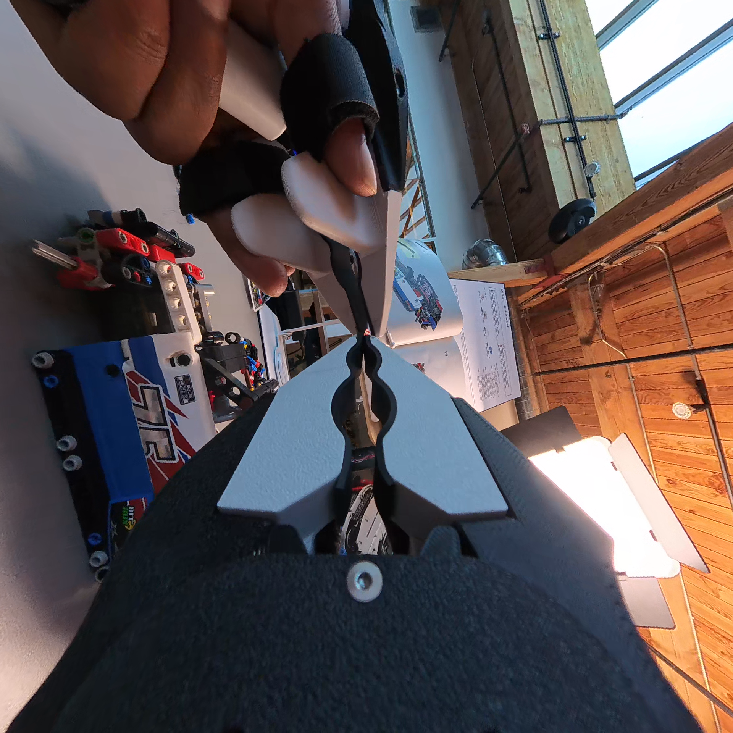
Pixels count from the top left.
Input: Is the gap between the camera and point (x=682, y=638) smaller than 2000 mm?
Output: No.
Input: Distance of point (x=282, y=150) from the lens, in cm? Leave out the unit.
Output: 14.0
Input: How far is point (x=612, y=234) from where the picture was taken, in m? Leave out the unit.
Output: 2.241
